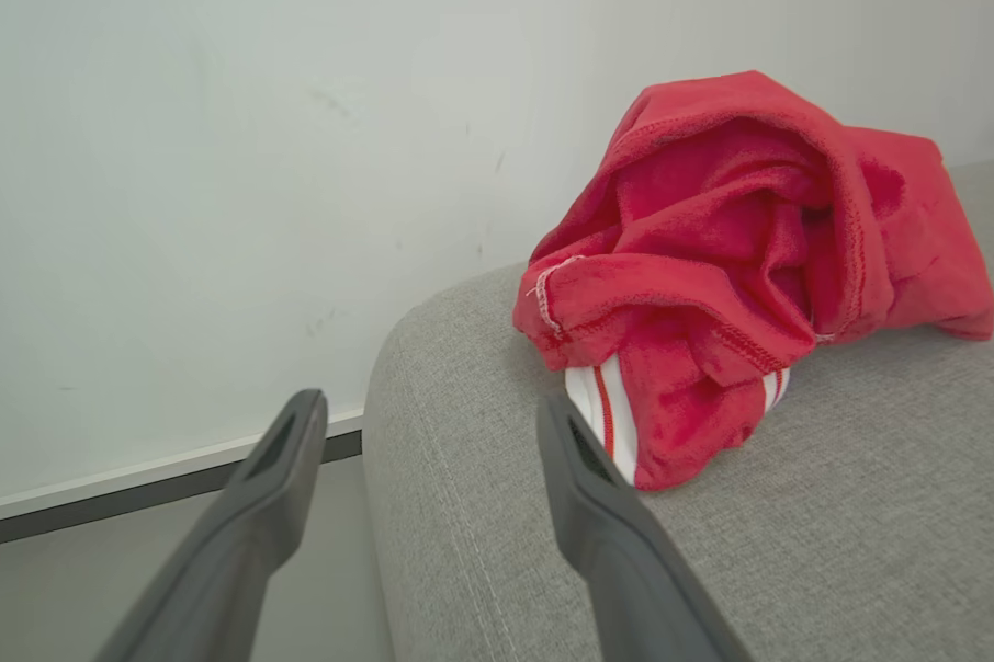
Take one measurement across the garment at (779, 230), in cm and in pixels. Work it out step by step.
True size: about 17.6 cm
Endpoints: (537, 346), (939, 155)
Size in the image = sqrt((939 - 537)^2 + (346 - 155)^2) = 445 px
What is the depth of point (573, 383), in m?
0.213
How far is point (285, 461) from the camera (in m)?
0.089
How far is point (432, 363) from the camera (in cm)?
30.6
